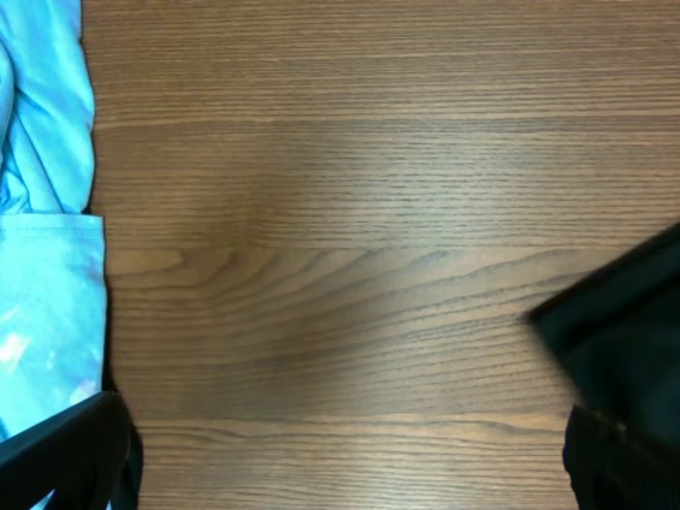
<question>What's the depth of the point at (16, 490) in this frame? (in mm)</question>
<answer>About 66 mm.</answer>
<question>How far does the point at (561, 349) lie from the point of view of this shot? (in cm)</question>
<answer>It's roughly 32.8 cm from the lens.</answer>
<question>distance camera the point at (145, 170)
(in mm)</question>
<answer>Roughly 326 mm from the viewpoint.</answer>
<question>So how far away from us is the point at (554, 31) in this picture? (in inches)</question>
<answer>The depth is 12.4 in.</answer>
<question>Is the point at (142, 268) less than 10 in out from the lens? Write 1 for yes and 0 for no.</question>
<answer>0</answer>
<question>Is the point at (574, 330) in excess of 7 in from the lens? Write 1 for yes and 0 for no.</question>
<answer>1</answer>
